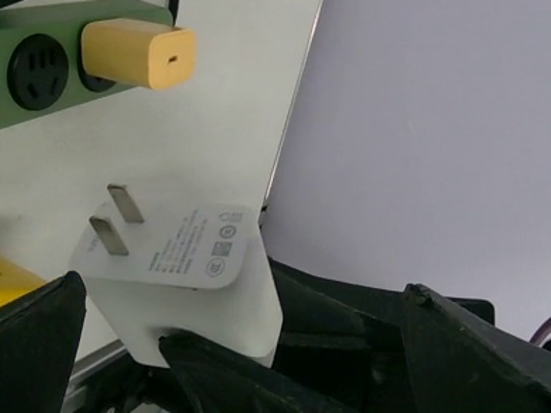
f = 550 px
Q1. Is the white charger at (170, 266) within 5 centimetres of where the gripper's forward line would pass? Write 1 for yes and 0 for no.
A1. 1

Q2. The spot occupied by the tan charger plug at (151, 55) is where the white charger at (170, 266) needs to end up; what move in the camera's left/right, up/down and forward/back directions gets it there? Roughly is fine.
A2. Left by 3 centimetres / up by 9 centimetres / forward by 11 centimetres

